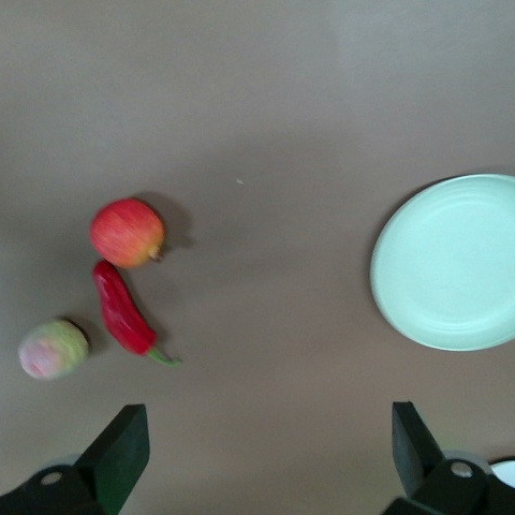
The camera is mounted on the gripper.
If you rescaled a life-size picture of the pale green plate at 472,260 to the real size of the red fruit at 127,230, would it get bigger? no
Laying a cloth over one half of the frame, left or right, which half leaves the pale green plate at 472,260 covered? right
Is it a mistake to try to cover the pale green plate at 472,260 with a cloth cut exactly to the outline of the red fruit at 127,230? yes
